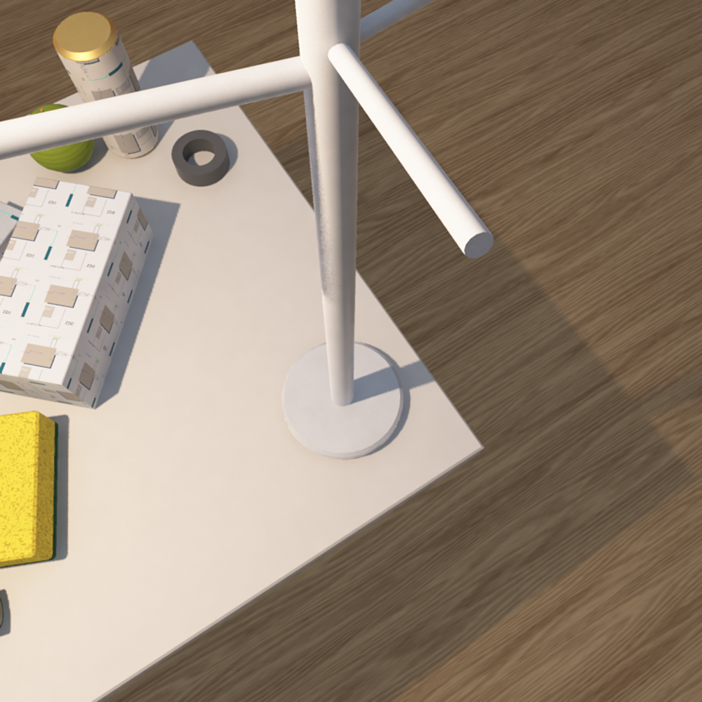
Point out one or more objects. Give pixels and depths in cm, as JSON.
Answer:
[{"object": "can", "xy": [102, 73], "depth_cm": 55.0}]

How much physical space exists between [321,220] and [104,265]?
0.314 m

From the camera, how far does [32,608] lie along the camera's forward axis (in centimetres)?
50.5

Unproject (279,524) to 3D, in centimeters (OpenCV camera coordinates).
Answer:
(-5.8, 14.1, 52.8)

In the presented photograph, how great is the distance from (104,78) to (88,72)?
0.047ft

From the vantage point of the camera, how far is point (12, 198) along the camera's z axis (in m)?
0.639

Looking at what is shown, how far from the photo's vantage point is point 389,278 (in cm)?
156.4

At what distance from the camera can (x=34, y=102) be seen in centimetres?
175.1

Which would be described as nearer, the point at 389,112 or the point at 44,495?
the point at 389,112

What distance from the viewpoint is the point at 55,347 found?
0.508m

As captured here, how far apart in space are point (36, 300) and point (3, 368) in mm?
60

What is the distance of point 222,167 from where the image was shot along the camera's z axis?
2.085ft

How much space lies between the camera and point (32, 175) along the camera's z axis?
64.9cm

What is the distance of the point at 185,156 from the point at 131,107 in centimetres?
47.6

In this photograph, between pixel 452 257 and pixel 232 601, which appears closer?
pixel 232 601

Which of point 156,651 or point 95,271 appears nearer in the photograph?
point 156,651

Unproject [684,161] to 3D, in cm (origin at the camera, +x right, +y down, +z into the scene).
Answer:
(86.3, -48.9, 168.6)

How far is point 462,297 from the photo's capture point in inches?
60.86
